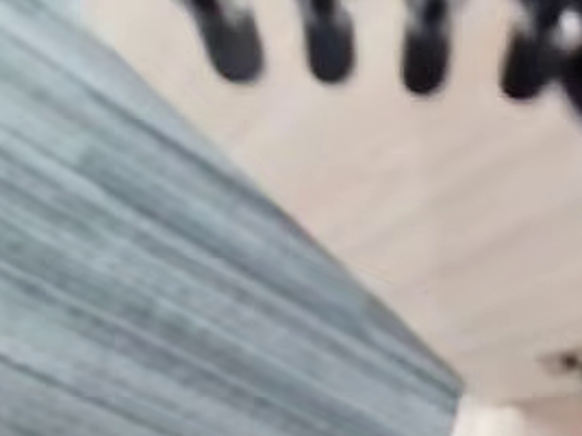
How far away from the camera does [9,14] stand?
1.683 ft

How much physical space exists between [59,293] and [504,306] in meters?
0.291

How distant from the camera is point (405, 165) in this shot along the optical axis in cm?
38.2

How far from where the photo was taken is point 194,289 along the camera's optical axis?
1.637 feet

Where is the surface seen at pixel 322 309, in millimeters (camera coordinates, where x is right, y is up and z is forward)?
(27, -73, 538)

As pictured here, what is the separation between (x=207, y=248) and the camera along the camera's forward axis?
0.514 metres

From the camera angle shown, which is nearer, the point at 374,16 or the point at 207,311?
the point at 374,16

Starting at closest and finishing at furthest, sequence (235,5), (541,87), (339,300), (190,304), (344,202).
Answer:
(541,87)
(235,5)
(344,202)
(190,304)
(339,300)

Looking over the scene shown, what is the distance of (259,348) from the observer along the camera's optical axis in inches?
19.85

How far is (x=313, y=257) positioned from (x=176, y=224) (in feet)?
0.368

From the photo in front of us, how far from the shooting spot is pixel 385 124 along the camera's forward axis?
0.369m

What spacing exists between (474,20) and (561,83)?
25.4cm

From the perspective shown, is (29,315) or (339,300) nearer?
(29,315)

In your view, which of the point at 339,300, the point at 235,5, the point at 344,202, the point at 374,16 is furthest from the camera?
the point at 339,300

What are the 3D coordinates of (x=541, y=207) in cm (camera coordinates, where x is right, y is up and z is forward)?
(13.7, 0.7, 34.1)

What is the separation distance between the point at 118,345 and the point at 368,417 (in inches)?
7.84

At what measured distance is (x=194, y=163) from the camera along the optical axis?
0.533m

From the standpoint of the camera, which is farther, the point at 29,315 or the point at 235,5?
the point at 29,315

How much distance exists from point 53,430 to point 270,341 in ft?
0.503

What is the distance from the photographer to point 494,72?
0.989 feet

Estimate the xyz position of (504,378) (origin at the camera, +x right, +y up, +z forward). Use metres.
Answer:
(0.164, -0.122, 0.480)

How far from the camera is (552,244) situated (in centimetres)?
35.5

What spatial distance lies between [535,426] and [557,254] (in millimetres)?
214
